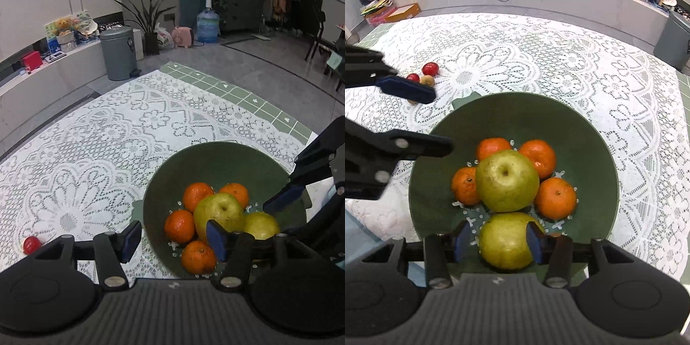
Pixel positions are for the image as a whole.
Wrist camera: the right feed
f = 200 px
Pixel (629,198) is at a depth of 24.3 centimeters.
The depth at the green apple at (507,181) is 17.4 centimeters.
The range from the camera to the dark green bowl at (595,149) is 19.4 centimeters.
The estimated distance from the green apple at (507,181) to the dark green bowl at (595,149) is 9.7 centimeters.
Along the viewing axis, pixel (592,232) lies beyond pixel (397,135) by 7.4 centimeters.
